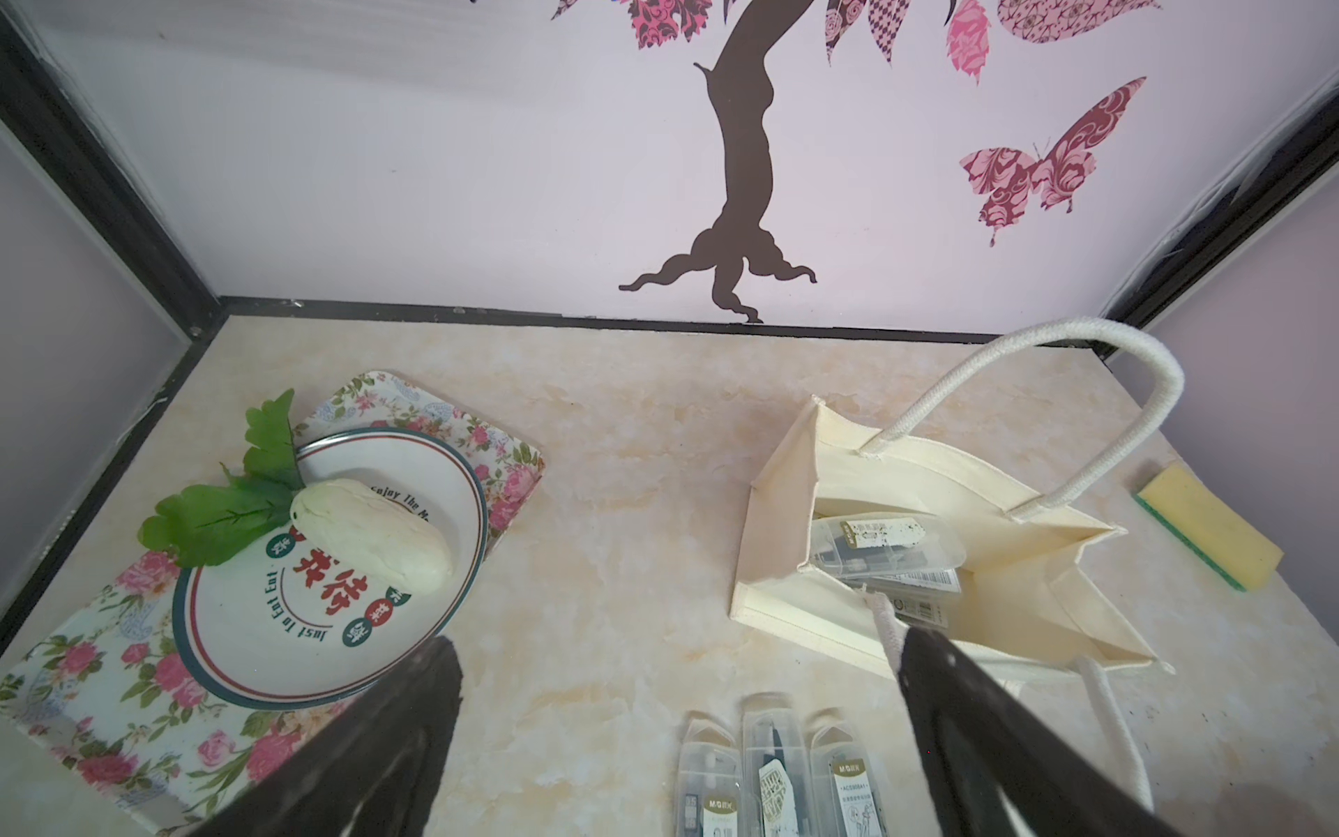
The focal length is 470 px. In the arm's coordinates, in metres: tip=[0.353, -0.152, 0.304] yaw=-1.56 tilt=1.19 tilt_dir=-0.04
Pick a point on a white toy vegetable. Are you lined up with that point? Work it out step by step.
White toy vegetable: at (369, 533)
Where the gripper would land if lowered vertically: (611, 785)
Offset right in the picture ≈ -0.183 m
Offset up in the picture ≈ 0.126 m
Picture right, in the arm's axes = (cos(yaw), sin(yaw)) = (cos(-1.56), sin(-1.56)) = (0.011, -1.000)
Picture up, in the arm's axes = (-sin(yaw), cos(yaw)) = (1.000, 0.011)
Move = offset right · picture right + offset up · picture up = -0.183 · (0.011, -1.000) + 0.126 · (1.000, 0.011) = (0.124, 0.184) m
Goal = tip + move = (0.353, -0.152) + (0.124, 0.184) = (0.477, 0.032) m
Length of the move = √(0.124² + 0.184²) = 0.222 m
Lined up (within 0.02 m)? 0.222 ≥ 0.02, so no
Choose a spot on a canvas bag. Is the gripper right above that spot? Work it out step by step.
Canvas bag: at (1039, 620)
Where the gripper would land if lowered vertically: (611, 785)
Offset right in the picture ≈ 0.286 m
Offset up in the picture ≈ 0.084 m
Picture right, in the arm's axes = (cos(yaw), sin(yaw)) = (cos(-1.56), sin(-1.56)) = (0.011, -1.000)
Picture up, in the arm's axes = (-sin(yaw), cos(yaw)) = (1.000, 0.011)
Move = offset right · picture right + offset up · picture up = 0.286 · (0.011, -1.000) + 0.084 · (1.000, 0.011) = (0.087, -0.285) m
Goal = tip + move = (0.353, -0.152) + (0.087, -0.285) = (0.440, -0.437) m
Length of the move = √(0.087² + (-0.285)²) = 0.298 m
Lined up (within 0.02 m)? 0.298 ≥ 0.02, so no
